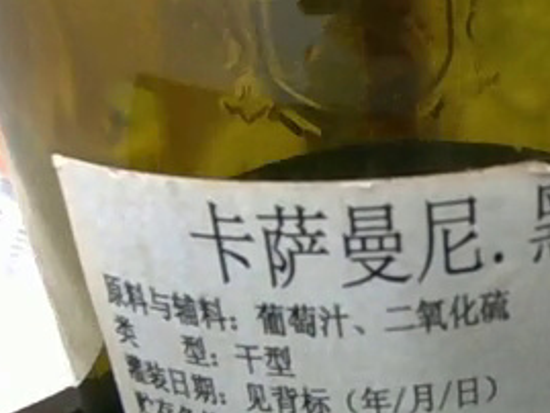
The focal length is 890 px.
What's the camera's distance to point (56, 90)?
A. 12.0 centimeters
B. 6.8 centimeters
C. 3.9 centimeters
B.
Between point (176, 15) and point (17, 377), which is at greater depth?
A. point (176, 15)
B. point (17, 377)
B.
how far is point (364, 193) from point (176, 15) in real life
1.7 centimeters
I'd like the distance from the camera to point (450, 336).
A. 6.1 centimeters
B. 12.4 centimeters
A.
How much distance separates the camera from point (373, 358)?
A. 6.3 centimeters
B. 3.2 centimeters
A.
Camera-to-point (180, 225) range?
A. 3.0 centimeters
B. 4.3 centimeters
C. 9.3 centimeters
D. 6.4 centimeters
D.
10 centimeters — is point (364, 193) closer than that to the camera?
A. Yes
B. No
A.
